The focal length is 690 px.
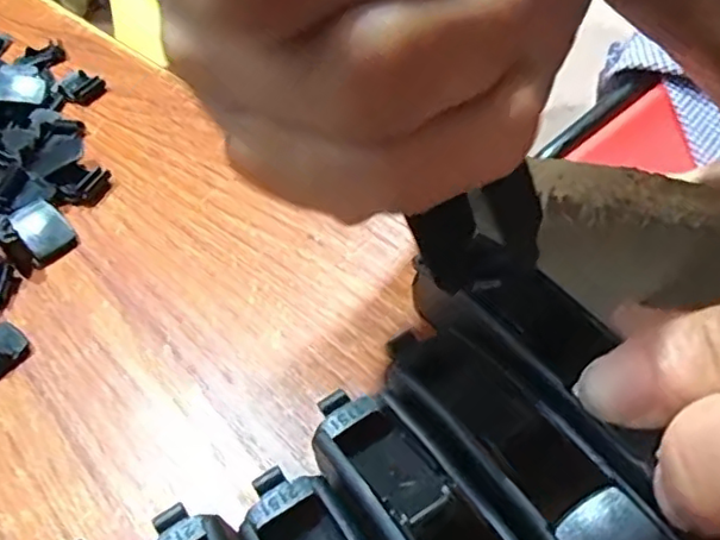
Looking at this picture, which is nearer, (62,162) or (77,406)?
(77,406)

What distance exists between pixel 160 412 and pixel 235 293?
34 mm

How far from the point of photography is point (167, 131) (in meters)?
0.214

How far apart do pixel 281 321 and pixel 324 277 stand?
15 mm

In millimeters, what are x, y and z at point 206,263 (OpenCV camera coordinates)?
(-39, -2, 174)

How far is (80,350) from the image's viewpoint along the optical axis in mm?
160

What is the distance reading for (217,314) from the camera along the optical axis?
0.161 m

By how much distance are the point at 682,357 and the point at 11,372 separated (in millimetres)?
139

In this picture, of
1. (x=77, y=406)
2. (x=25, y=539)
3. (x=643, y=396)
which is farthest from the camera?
(x=77, y=406)

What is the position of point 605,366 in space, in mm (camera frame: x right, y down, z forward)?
(38, 15, 110)

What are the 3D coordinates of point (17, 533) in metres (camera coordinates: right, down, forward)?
(-0.066, 0.050, 0.130)

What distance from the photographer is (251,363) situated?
0.149 m

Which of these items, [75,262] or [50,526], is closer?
[50,526]

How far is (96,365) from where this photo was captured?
0.512ft

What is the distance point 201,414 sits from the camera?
0.465 feet

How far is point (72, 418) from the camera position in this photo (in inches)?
5.79

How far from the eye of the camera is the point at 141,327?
16.2cm

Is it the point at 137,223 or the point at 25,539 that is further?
the point at 137,223

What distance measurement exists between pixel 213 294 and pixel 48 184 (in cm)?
6.9

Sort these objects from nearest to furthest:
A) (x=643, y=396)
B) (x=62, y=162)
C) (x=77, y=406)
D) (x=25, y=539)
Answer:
(x=643, y=396)
(x=25, y=539)
(x=77, y=406)
(x=62, y=162)

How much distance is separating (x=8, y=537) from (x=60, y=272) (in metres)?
0.072

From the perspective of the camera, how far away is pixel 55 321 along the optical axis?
167 millimetres

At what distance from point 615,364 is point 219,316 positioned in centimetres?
8.8
